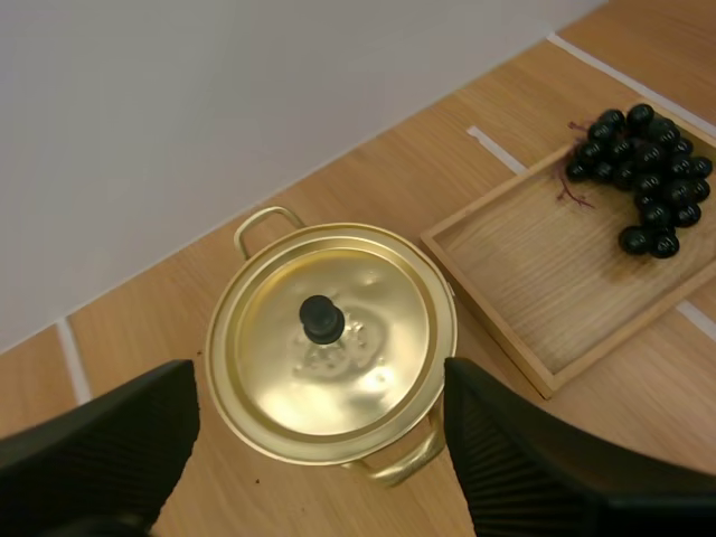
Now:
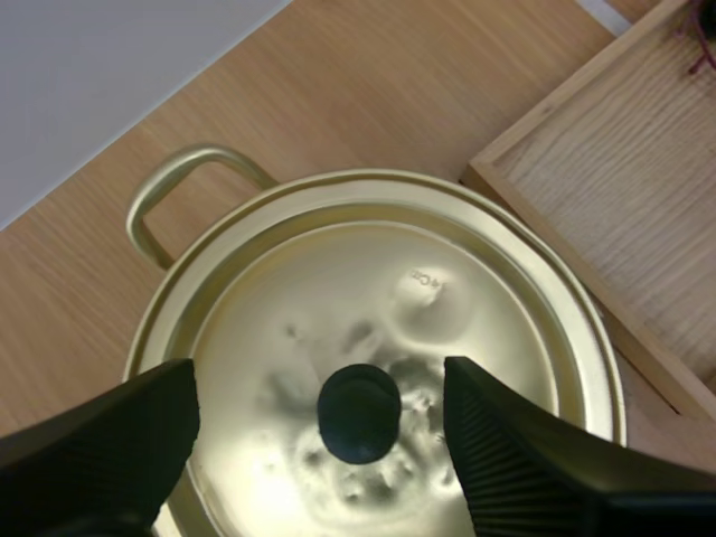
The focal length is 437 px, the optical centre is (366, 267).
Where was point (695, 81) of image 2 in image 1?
[564, 204]
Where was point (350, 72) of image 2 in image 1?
[366, 191]
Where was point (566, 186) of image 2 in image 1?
[480, 255]
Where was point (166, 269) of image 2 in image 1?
[246, 259]
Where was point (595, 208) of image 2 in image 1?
[497, 268]
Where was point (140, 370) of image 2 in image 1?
[226, 303]
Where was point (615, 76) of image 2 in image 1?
[516, 199]
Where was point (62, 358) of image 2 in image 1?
[176, 329]
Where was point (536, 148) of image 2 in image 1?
[464, 234]
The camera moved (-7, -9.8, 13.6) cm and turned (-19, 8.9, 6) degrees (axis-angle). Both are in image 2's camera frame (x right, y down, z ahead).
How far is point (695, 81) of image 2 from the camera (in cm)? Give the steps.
Same point in image 1: (564, 204)
Lens distortion: small
With the camera's turn undone = (564, 204) rotated by (19, -8.9, -6) degrees = (488, 32)
Shift in x = 488 - 695 = -207 px
Pixels from centre = 488 - 366 = 122 px
Depth = (focal length × move right - pixels from centre × move ahead) / shift = (437 × (-7) - 122 × 13.6) / (-207) = (-3059 - 1659.2) / (-207) = -4718.2 / (-207) = 22.8 cm
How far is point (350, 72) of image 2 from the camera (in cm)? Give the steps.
Same point in image 1: (366, 191)
Lens distortion: small
With the camera's turn undone = (366, 191) rotated by (19, -8.9, -6) degrees = (275, 28)
Shift in x = 275 - 350 = -75 px
Pixels from centre = 275 - 366 = -91 px
Depth = (focal length × move right - pixels from centre × move ahead) / shift = (437 × (-7) - (-91) × 13.6) / (-75) = (-3059 - (-1237.6)) / (-75) = -1821.4 / (-75) = 24.3 cm
